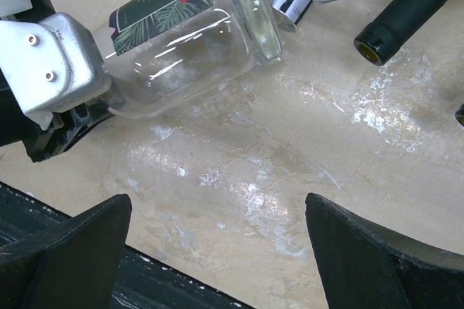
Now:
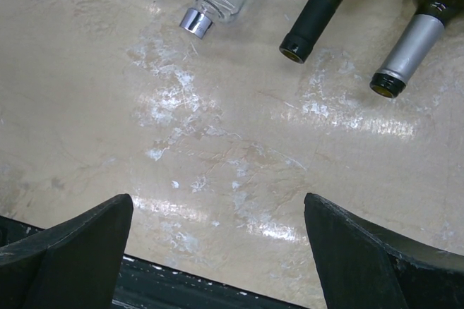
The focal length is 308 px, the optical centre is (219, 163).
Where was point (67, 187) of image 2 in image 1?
hidden
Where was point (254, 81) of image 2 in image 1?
[303, 69]
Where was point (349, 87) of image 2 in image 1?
[418, 103]
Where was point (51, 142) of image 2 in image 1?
hidden
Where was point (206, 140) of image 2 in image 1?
[228, 128]
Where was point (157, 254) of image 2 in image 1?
[146, 244]
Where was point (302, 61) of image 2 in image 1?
[381, 63]
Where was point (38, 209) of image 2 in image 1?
[12, 165]
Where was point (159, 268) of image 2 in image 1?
[147, 260]
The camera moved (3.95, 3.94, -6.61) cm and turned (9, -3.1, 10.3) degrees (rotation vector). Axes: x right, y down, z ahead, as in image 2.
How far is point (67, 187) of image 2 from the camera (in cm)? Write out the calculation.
Same point in image 1: hidden, so can't triangulate
Estimated depth ≈ 43.4 cm
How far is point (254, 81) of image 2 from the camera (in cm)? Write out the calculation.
Same point in image 1: (303, 69)
Lens distortion: small
With the camera's turn undone = (303, 69) rotated by (-9, 3.1, -10.3) degrees = (304, 104)
Parallax in x = 304 − 254 = 50 px
Pixels from centre = 304 − 219 = 85 px
Depth = (focal length × move right − pixels from centre × move ahead) / parallax = (308 × 3.95 − 85 × (-6.61)) / 50 = (1216.6 − (-561.85)) / 50 = 1778.45 / 50 = 35.6 cm
